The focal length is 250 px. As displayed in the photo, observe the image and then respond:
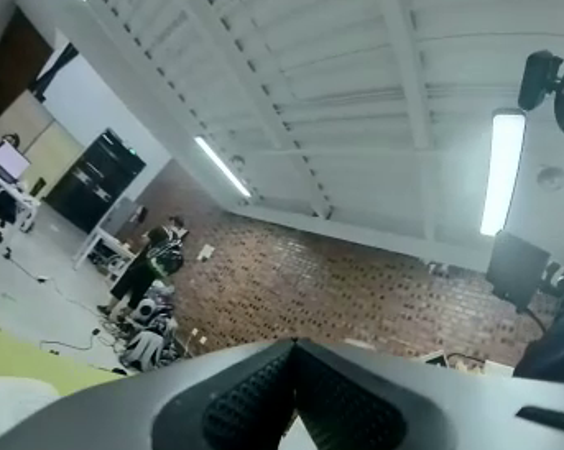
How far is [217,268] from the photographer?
411.4cm

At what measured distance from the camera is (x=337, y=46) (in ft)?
5.246

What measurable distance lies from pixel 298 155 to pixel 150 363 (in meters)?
2.809

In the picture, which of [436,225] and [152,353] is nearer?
[152,353]

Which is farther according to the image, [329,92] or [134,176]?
[134,176]

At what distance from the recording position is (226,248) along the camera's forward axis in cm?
432.0

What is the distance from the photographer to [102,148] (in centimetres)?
716.0

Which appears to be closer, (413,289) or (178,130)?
(413,289)

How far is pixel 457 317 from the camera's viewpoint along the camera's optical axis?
2044 millimetres

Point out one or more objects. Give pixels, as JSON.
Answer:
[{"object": "page", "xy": [5, 409]}]

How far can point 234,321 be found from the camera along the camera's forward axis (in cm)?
332.3

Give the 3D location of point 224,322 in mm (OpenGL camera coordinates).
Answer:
(-819, -1393, -3382)

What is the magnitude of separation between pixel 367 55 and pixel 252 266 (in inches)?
122.98

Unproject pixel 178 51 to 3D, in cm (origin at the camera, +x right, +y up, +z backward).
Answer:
(-124.0, 203.8, -245.2)

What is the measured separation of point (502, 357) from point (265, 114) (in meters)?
3.314

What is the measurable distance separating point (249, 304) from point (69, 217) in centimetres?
736.7

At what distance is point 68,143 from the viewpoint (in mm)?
4240

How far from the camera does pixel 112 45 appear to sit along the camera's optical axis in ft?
8.697
